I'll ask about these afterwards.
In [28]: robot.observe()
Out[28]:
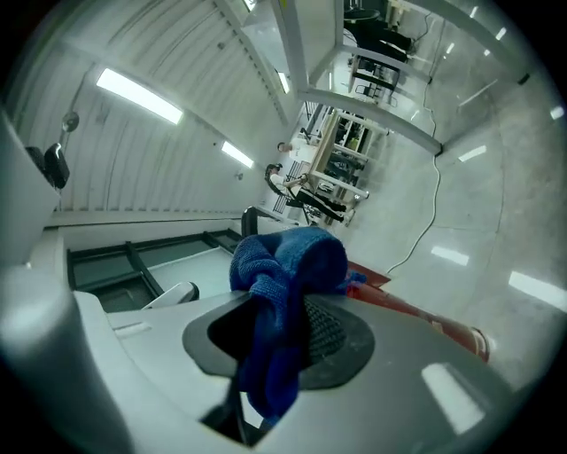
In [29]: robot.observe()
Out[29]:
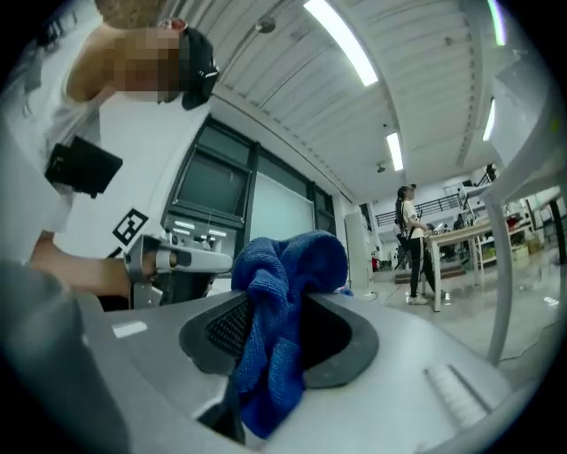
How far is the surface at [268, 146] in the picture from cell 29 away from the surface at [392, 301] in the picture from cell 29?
About 10.4 feet.
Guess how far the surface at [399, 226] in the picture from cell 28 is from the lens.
About 1.9 feet.
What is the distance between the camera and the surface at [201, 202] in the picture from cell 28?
About 9.1 feet.
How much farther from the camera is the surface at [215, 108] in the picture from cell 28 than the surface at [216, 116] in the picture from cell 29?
0.9 feet.
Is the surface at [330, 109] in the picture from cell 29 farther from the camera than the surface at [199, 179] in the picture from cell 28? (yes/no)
No.
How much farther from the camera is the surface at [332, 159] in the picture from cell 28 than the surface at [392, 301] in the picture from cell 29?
3.1 feet.
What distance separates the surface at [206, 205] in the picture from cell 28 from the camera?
About 9.7 feet.
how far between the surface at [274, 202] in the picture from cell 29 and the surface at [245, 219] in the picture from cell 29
About 2.4 feet.
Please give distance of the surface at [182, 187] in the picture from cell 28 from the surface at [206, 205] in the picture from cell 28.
About 2.7 feet.
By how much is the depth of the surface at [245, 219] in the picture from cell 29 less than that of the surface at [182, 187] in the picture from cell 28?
1.8 feet.
